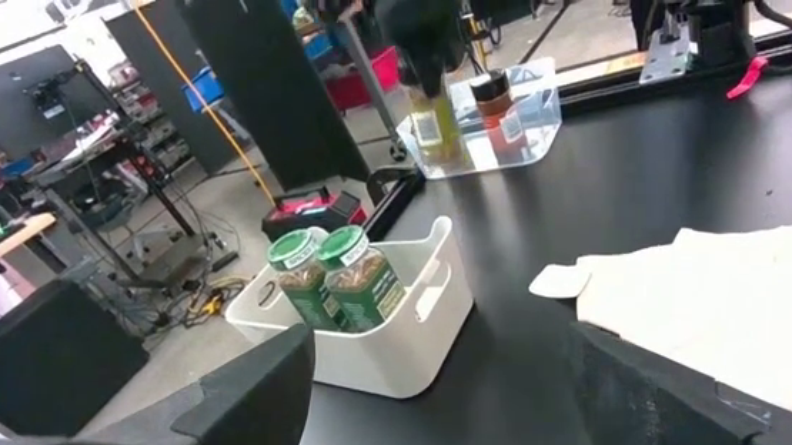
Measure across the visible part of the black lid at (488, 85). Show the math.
Physical size ≈ 4.1 cm
Endpoints: (473, 92), (507, 79)
Size in pixels = √((507 - 473)² + (92 - 79)²) = 36 px
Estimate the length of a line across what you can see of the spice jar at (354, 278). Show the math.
Physical size ≈ 5.2 cm
Endpoints: (331, 294), (385, 259)
Size in pixels = √((385 - 331)² + (294 - 259)²) = 64 px
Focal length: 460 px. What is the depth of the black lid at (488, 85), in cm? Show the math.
Distance = focal length × physical size / size in pixels = 460 × 4.1 / 36 = 52.4 cm
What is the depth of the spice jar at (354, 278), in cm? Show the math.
Distance = focal length × physical size / size in pixels = 460 × 5.2 / 64 = 37.4 cm
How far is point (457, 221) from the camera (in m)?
0.539
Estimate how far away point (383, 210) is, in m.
0.610
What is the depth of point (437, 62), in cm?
40.0
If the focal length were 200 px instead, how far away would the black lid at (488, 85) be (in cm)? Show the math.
Distance = focal length × physical size / size in pixels = 200 × 4.1 / 36 = 22.8 cm
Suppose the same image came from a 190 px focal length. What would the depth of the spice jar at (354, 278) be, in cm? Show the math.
Distance = focal length × physical size / size in pixels = 190 × 5.2 / 64 = 15.4 cm
